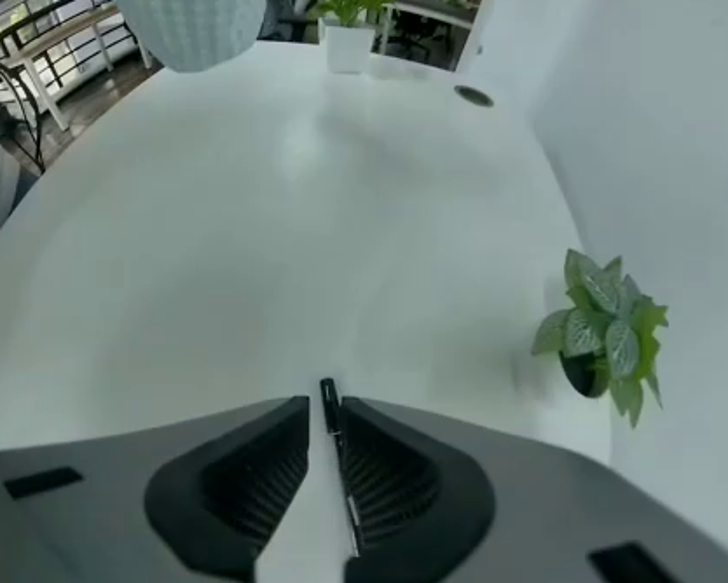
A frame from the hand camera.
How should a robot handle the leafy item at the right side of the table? Hold it gently by its pot and keep it upright, so the leaves aren't crushed and nothing spills.
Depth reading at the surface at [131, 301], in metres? 0.143m
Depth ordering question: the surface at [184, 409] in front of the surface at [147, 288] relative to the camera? yes
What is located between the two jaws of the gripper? A slim black pen is between the two jaws.
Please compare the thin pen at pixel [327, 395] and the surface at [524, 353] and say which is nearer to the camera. the thin pen at pixel [327, 395]
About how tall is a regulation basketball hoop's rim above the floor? About 3.05 metres (10 feet)
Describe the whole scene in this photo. A gripper with two dark jaws reaches over a white tabletop, with a slim black pen between the jaws. A small potted plant with veined green leaves sits by the white wall on the right. At the far end are another plant in a white pot and a pale textured object, with furniture in the background.
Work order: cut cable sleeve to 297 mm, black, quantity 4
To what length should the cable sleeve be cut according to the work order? The cable sleeve should be cut to 297 mm.
